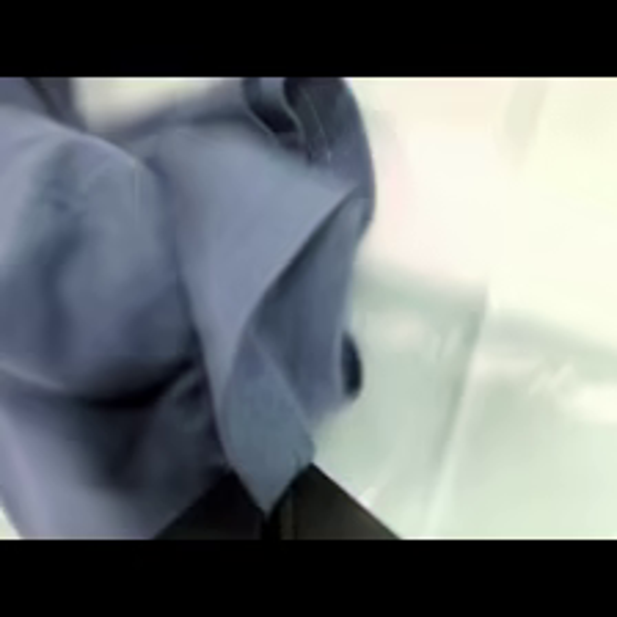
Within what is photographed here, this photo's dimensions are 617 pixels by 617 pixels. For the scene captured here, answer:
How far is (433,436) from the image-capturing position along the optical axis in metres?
0.230

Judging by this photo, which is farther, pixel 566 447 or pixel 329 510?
pixel 566 447

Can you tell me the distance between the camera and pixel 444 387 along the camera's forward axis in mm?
220

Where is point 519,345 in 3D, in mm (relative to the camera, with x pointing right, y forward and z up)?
(80, 200, -1)

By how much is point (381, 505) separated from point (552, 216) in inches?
5.09

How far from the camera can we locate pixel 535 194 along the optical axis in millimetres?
178

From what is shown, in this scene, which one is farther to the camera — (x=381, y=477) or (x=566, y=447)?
(x=381, y=477)

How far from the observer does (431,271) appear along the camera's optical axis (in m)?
0.205

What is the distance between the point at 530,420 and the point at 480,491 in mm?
36

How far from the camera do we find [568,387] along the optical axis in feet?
0.648

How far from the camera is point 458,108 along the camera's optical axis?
0.587 ft

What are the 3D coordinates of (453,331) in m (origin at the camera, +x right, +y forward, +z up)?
(0.062, 0.210, 0.004)

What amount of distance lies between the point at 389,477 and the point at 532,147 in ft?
0.429

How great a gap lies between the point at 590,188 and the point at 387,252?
0.063 m

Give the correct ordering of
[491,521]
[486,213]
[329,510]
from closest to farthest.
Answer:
1. [329,510]
2. [486,213]
3. [491,521]

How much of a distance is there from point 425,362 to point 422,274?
0.032 metres

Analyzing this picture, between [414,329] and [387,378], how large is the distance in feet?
0.076

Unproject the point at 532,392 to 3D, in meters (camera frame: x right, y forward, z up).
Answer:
(0.086, 0.204, -0.016)

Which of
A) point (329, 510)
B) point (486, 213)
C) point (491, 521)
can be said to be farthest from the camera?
point (491, 521)

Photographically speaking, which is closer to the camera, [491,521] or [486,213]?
[486,213]

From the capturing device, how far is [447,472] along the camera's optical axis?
232 mm

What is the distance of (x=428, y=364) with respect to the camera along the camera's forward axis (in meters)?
0.220

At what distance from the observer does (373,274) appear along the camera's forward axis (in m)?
0.217
